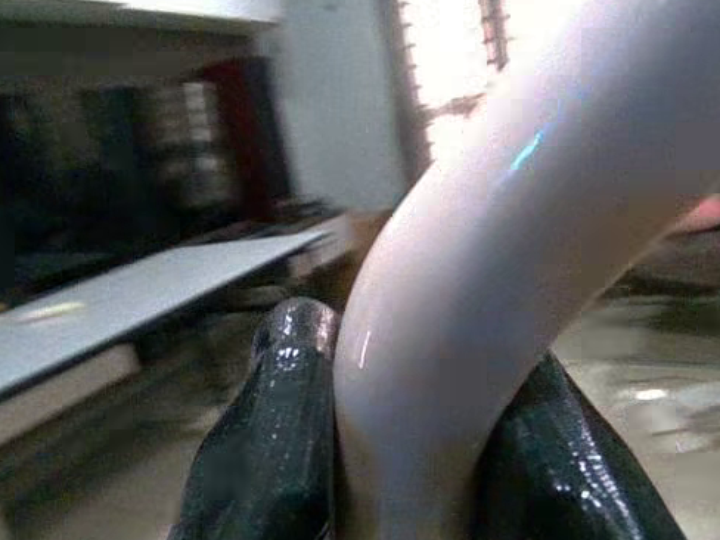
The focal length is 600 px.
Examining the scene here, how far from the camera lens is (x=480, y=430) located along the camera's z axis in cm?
6.4

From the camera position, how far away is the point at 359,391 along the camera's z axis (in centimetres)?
6.5

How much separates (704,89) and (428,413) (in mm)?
54

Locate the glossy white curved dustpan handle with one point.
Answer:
[523,245]

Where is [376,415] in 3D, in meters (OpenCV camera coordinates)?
(0.002, 0.016, 0.065)

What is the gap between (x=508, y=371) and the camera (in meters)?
0.061

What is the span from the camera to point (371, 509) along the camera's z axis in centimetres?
7.1

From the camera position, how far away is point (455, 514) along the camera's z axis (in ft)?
0.228

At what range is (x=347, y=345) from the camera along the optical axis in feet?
0.218

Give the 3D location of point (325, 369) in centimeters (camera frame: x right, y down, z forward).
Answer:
(-0.4, 1.2, 7.4)

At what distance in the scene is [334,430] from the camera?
0.223 ft

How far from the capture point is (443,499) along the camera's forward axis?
2.67 inches
